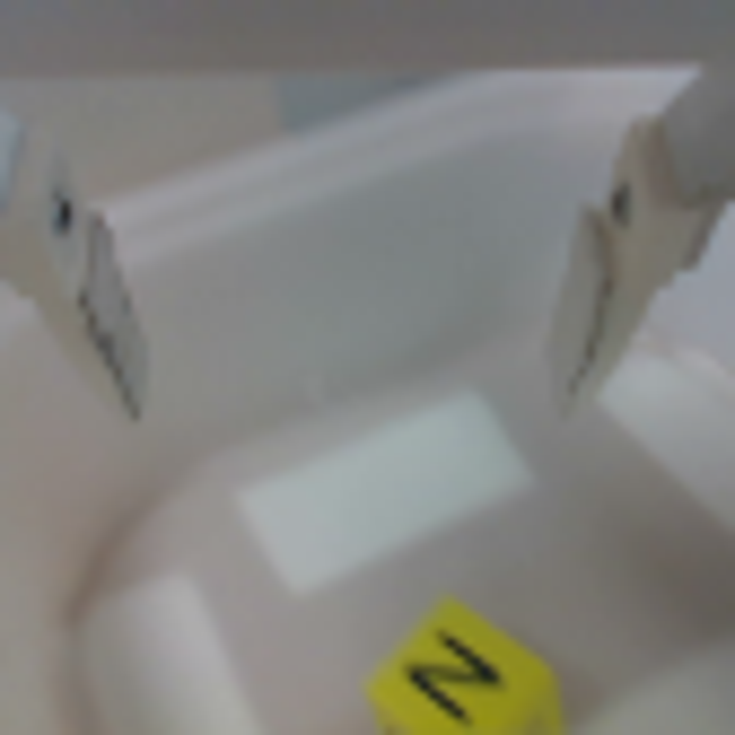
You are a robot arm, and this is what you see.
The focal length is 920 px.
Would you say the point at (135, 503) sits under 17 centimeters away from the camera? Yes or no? No
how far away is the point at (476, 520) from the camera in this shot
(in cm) I'd say 30.0 centimeters.
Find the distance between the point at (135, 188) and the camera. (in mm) The depth is 349 millimeters.
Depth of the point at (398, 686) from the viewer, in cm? The camera is 23.2 centimeters from the point at (398, 686).
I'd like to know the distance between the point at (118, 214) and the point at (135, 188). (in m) That's roughly 0.067 meters.
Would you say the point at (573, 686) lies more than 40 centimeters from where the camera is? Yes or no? No
